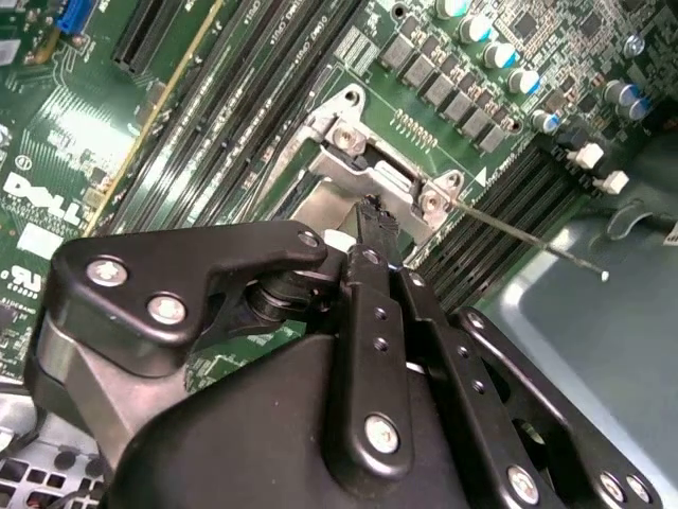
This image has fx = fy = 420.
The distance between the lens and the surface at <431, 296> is 12.4 cm.
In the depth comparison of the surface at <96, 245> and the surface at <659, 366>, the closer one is the surface at <96, 245>.
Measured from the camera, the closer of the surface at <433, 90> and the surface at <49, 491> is the surface at <433, 90>.
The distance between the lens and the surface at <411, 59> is 14.9 cm.
